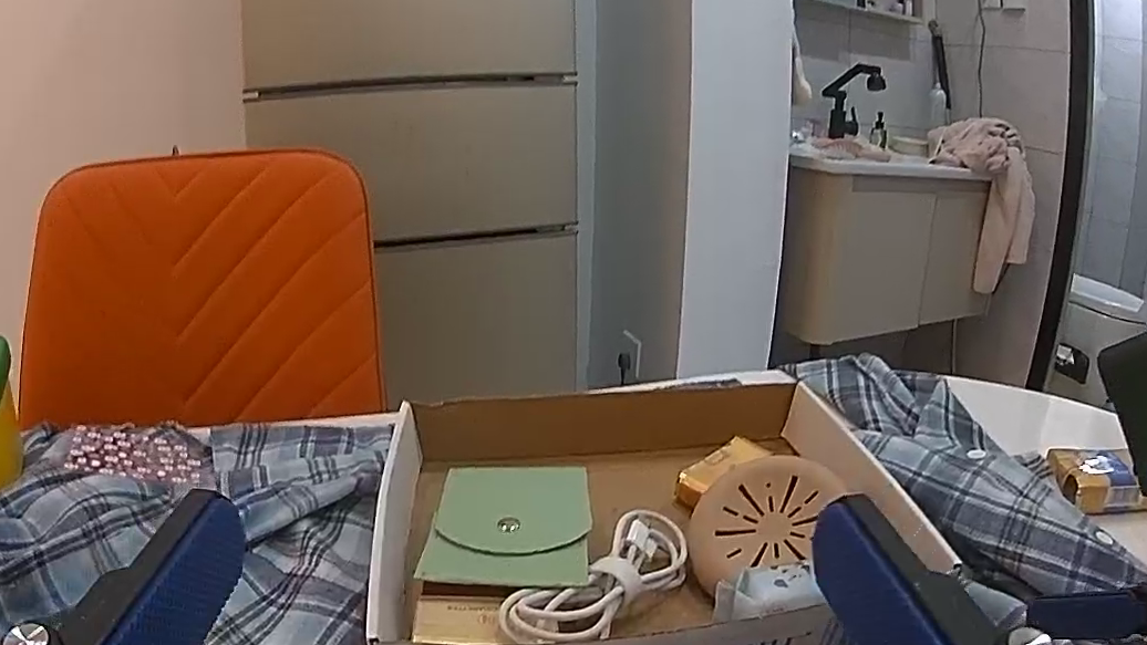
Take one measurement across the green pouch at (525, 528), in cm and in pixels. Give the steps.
Physical size: about 6.9 cm
Edges: (432, 528), (590, 528)
Apparent size = 590 - 432 = 158 px
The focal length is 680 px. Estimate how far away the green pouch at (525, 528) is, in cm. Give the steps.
Distance = focal length * physical size / apparent size = 680 * 6.9 / 158 = 29.7 cm
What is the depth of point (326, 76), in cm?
93.1
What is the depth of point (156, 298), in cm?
51.5
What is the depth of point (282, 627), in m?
0.262
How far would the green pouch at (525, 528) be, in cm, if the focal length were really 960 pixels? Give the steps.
Distance = focal length * physical size / apparent size = 960 * 6.9 / 158 = 41.9 cm
